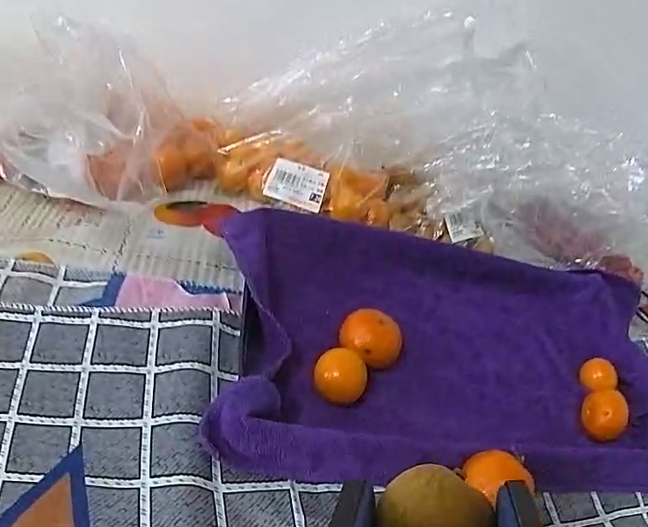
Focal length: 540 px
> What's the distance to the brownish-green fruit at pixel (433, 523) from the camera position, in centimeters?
10 cm
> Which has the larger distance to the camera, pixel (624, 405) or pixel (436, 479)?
pixel (624, 405)
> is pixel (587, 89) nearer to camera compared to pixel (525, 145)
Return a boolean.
false
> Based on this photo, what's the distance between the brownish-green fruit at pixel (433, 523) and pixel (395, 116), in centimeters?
44 cm
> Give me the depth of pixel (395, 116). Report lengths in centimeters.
49 cm
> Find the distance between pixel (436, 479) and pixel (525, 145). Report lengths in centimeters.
42 cm
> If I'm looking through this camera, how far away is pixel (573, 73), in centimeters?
53 cm
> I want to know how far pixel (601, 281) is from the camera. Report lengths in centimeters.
47 cm
